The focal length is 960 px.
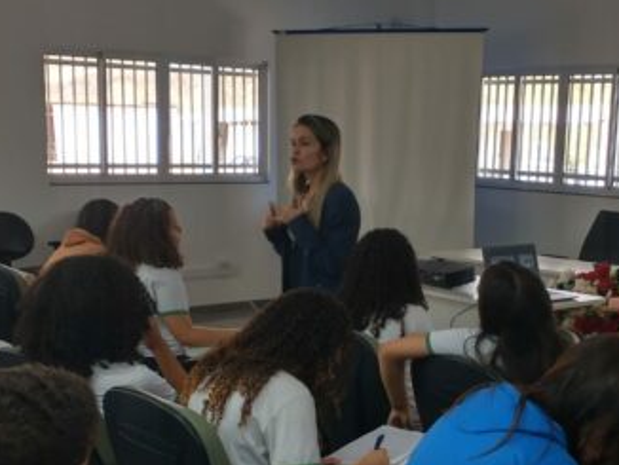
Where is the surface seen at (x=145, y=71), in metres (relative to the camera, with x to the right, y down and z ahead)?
(-1.29, -1.26, 7.87)

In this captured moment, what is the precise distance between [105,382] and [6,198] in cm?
480

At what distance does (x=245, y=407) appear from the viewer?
2222 mm

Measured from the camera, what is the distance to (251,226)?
333 inches

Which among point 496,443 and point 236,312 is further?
point 236,312

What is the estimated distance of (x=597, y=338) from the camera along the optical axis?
1.76m

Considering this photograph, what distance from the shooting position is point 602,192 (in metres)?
7.71

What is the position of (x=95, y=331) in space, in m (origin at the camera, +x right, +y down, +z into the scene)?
(-0.59, 0.28, 2.70)

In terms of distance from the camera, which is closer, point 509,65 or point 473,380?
point 473,380

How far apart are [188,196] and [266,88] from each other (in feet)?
4.01

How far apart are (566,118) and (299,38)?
2301 mm

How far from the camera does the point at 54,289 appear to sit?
107 inches

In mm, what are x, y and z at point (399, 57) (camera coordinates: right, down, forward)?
(745, -1416, 7999)

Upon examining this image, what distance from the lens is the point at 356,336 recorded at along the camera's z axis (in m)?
2.93

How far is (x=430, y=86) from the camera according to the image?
26.1 feet

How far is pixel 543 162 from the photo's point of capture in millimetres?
8259

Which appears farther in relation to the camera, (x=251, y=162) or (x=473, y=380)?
(x=251, y=162)

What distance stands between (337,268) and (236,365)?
6.70 feet

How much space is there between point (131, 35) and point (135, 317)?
526 centimetres

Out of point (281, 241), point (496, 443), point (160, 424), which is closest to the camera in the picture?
point (496, 443)

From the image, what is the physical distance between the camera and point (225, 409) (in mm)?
2265

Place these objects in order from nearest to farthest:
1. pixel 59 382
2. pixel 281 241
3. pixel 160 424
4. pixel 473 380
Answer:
pixel 59 382 → pixel 160 424 → pixel 473 380 → pixel 281 241

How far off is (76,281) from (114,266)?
5.0 inches
